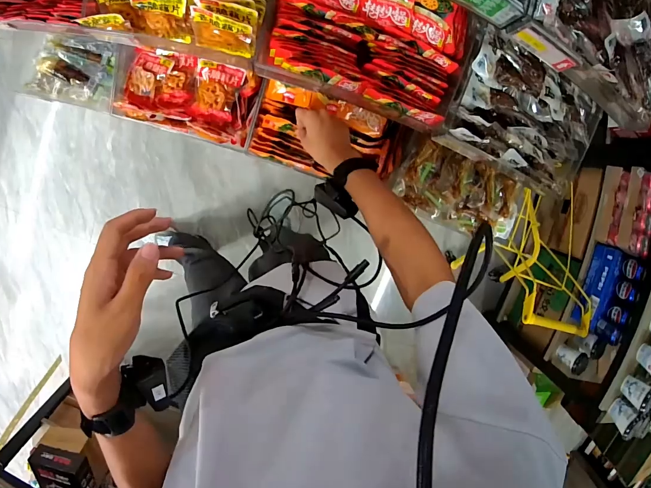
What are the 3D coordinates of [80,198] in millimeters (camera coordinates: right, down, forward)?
(-1011, -185, 1264)

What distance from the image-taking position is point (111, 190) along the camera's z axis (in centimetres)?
130.2

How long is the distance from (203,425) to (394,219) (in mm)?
319

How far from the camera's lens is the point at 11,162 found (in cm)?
115.8

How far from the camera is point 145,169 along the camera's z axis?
1.280 meters

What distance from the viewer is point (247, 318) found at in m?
0.434

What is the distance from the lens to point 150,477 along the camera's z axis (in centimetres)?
30.6

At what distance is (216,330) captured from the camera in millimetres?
433

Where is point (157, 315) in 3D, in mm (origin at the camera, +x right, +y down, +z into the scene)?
(-848, 384, 1711)

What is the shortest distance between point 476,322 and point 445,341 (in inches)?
8.40

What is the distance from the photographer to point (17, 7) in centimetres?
38.6

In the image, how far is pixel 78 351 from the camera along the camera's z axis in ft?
0.750

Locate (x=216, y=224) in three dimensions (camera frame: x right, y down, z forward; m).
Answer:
(-0.419, -0.075, 1.364)

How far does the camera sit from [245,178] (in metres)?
1.332
